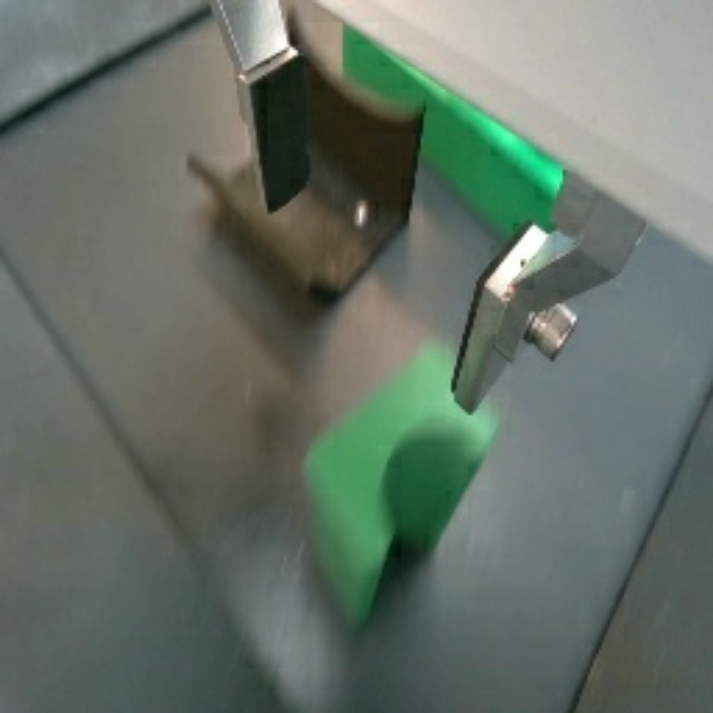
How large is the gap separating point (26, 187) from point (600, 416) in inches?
16.95

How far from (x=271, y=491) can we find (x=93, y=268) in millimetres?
182

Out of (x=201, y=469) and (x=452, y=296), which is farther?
(x=452, y=296)

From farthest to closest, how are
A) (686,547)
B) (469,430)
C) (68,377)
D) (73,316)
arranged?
(73,316)
(68,377)
(686,547)
(469,430)

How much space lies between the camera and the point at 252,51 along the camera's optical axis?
13.6 cm

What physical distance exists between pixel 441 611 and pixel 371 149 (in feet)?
0.754

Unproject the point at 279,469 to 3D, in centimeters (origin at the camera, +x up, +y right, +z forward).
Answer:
(-4.8, -3.9, 24.8)

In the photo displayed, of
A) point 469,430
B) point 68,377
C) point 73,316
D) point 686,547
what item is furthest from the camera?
point 73,316

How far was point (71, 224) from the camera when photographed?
1.052ft

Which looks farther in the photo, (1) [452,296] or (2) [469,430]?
(1) [452,296]

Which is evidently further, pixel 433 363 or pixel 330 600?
pixel 330 600

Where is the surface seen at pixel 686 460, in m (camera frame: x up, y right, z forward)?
(-0.045, 0.192, 0.245)

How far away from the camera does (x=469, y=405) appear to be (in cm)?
13.3

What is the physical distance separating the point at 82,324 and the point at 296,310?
142 millimetres

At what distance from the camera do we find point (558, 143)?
0.070 m

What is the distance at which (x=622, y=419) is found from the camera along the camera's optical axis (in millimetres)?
265

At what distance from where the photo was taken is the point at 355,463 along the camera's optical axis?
14.3 cm

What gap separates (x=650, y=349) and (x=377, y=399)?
0.233 metres

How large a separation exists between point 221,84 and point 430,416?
345mm

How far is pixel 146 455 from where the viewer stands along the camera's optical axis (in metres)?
0.249

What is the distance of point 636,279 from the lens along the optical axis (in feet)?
1.019

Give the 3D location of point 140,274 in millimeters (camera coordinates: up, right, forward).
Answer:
(43, -146, 303)

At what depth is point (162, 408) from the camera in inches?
10.31
